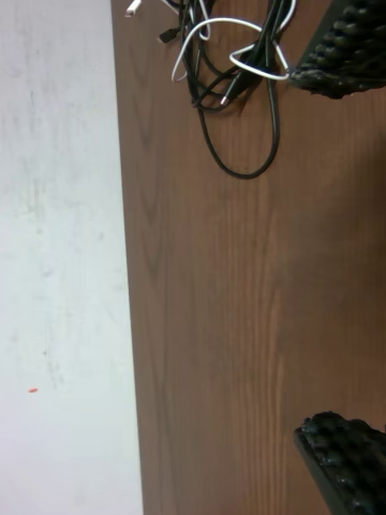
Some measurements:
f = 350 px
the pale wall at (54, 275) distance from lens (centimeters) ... 54.9
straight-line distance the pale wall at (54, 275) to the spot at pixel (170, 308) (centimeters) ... 19.8
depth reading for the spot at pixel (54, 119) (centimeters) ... 55.2
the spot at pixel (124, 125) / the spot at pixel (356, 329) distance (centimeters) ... 48.5
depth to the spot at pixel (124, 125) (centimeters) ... 58.2
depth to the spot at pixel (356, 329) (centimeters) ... 26.2
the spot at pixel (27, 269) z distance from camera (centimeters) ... 52.8
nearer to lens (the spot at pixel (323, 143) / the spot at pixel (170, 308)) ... spot at pixel (323, 143)
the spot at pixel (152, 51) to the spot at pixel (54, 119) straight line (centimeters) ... 19.1
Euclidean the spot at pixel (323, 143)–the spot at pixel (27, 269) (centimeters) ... 45.0
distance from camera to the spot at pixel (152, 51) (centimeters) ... 48.6
